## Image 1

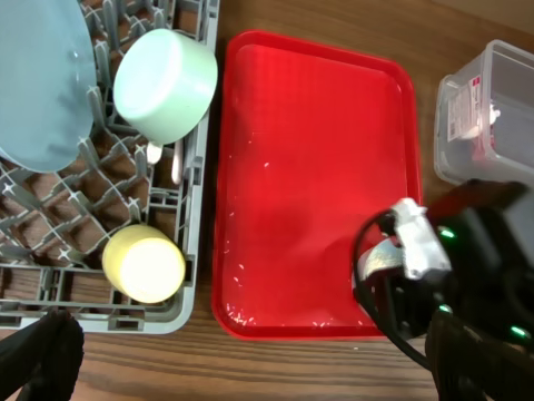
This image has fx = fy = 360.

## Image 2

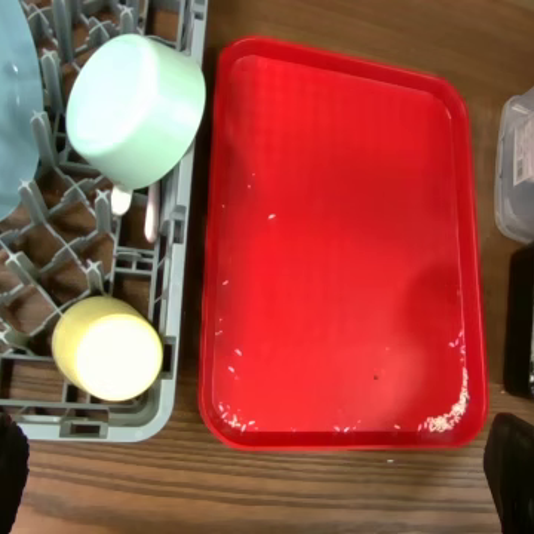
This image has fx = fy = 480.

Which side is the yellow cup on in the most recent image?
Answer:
left
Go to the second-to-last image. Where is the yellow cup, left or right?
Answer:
left
